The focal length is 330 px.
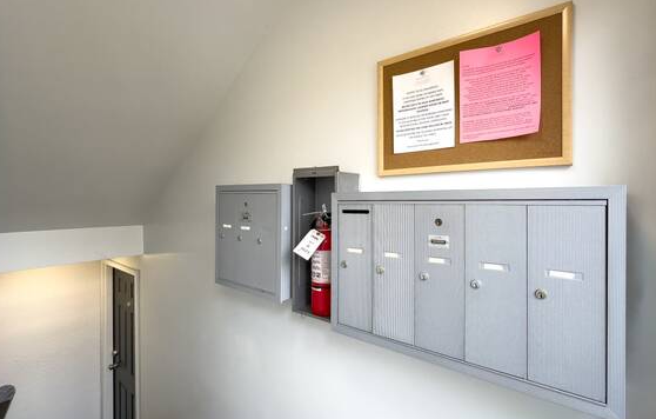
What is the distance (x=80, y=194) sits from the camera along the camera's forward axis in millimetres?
2058

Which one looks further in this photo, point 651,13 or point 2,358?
point 2,358

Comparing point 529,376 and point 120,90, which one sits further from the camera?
point 120,90

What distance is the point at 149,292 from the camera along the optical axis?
2.55 metres

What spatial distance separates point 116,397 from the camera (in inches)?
132

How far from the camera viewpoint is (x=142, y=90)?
163cm

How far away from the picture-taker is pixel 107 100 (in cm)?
160

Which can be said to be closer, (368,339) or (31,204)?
(368,339)

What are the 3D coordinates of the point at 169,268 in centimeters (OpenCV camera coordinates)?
(-111, 42, 233)

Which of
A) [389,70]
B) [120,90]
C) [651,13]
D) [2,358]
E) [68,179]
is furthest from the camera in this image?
[2,358]

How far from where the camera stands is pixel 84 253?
2.36 metres

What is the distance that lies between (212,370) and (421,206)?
1722 millimetres

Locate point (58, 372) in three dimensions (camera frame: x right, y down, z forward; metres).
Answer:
(-2.49, 1.50, 3.10)

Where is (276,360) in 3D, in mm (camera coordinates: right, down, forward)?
(-244, 724, 1581)

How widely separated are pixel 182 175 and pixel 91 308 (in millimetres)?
2152

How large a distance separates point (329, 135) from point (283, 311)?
2.76 ft

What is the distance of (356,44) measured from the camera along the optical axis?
123 centimetres

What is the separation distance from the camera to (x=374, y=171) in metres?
1.18

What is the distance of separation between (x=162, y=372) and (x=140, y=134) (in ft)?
5.54

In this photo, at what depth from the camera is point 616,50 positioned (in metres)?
0.73

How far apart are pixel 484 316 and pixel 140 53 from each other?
5.61ft

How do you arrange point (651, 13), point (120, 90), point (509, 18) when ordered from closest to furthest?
point (651, 13) → point (509, 18) → point (120, 90)

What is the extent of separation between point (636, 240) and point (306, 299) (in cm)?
107
